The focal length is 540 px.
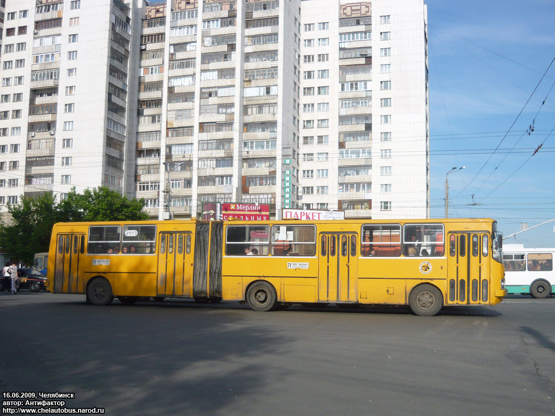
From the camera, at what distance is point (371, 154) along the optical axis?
2714 inches

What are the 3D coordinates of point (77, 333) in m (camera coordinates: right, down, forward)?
(-4.59, 2.89, 12.31)

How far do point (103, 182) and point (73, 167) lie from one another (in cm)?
427

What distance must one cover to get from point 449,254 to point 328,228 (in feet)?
13.0

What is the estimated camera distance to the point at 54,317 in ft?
52.7

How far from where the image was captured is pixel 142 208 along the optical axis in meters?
67.7

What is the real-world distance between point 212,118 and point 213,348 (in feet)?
195

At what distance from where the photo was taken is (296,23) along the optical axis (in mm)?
72812

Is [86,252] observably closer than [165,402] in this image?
No

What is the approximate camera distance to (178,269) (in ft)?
63.5

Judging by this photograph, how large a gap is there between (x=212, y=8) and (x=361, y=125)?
964 inches

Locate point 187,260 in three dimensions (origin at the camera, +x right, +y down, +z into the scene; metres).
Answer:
(-3.23, 1.88, 19.31)

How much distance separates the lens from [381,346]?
10.8m

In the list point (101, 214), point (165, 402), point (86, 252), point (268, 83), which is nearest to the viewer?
point (165, 402)

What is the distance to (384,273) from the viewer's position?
56.5ft

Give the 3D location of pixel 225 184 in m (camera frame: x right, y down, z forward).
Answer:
(-6.49, -2.86, 66.56)

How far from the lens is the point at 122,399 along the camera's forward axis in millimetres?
6574

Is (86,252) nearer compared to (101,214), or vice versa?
(86,252)

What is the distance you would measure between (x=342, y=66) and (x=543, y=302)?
5310cm

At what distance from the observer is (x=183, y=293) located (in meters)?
19.2

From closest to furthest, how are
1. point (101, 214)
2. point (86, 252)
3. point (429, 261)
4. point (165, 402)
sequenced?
point (165, 402)
point (429, 261)
point (86, 252)
point (101, 214)

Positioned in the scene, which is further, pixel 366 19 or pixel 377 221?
pixel 366 19

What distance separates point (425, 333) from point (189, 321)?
6427 mm
